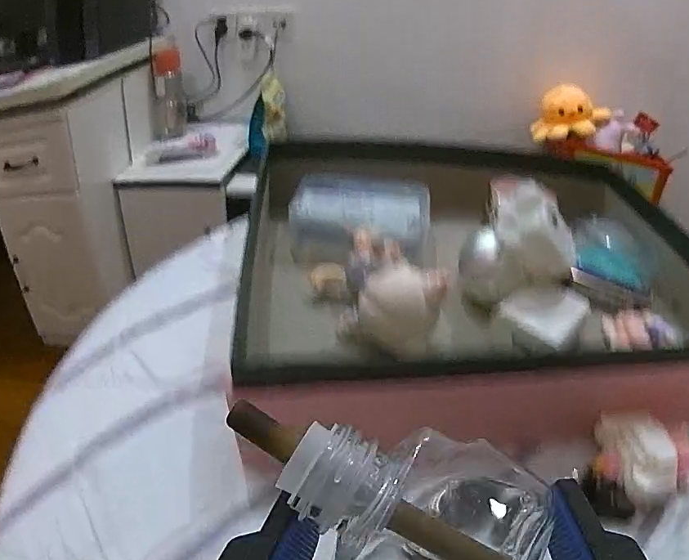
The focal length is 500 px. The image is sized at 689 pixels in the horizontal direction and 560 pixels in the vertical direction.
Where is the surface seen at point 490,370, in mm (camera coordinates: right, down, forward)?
(54, 33, 179)

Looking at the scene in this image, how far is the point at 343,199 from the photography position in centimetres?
32.7

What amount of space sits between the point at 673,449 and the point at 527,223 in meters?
0.13

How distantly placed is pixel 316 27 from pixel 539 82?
62.6 cm

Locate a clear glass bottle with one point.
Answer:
[440, 559]

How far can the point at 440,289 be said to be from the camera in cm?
23.7

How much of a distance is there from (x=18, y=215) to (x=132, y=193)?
303 millimetres

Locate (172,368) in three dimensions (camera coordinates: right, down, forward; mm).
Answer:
(-88, 41, 242)

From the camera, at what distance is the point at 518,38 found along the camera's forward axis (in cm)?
120.8

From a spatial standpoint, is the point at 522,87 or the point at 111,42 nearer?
the point at 111,42

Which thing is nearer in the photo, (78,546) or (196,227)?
(78,546)

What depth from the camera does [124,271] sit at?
1266 millimetres

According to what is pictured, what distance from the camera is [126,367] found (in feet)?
0.79

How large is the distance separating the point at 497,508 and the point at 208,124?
1465 millimetres

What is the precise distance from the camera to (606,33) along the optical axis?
1.15m

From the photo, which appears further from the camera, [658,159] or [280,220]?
[658,159]

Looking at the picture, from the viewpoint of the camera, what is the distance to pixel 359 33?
1265 millimetres

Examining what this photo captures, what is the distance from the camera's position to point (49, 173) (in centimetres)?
98.1

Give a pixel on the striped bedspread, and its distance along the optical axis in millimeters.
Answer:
(129, 461), 194 millimeters
